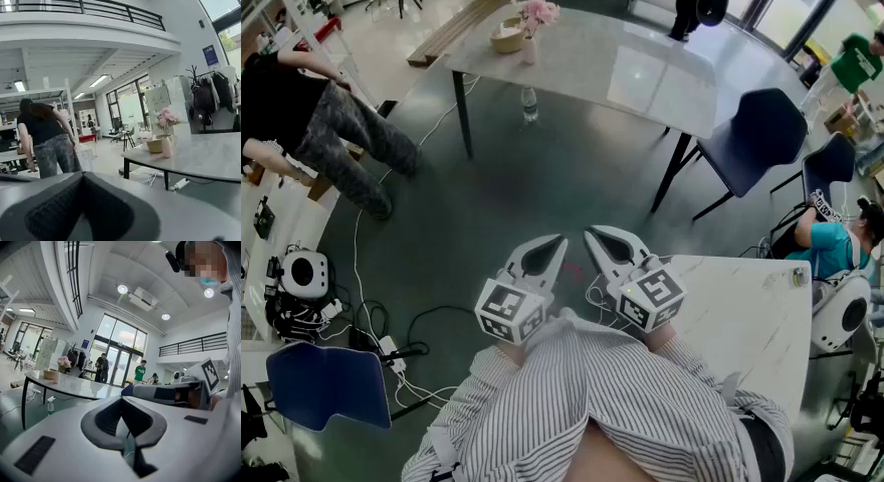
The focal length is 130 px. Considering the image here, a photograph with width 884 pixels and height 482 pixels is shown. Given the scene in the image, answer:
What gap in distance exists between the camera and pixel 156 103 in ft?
14.049

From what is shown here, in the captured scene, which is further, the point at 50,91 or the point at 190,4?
the point at 190,4

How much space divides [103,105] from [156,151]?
14.432 feet

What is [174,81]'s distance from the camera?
11.962 feet

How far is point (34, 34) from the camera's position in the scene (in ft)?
4.893

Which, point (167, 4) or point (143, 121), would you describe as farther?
point (143, 121)

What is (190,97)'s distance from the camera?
12.072 feet

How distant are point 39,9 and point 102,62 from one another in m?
2.011

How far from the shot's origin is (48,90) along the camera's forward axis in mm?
1674

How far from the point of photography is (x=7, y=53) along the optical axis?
184.0 centimetres

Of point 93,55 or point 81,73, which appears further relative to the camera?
point 81,73

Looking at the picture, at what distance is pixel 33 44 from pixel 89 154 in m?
2.273

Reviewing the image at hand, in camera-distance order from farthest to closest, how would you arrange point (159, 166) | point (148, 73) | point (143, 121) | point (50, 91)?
point (143, 121) → point (148, 73) → point (50, 91) → point (159, 166)

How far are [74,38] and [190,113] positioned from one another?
327.6 cm

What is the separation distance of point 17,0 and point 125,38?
2273mm

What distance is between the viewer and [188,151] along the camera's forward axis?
2.959ft

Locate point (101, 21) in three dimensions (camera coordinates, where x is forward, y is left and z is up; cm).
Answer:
(206.1, 25.5, 179.6)

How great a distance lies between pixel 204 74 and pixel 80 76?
12.167 feet

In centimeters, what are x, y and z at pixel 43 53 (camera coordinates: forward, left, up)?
(231.3, 158.1, 144.4)

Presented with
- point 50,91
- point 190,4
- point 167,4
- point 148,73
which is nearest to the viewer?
point 50,91

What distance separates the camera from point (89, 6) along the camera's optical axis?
230.3 centimetres

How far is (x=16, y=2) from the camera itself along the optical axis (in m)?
1.380

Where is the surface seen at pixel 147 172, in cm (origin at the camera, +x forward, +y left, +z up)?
(239.4, -49.8, -91.1)
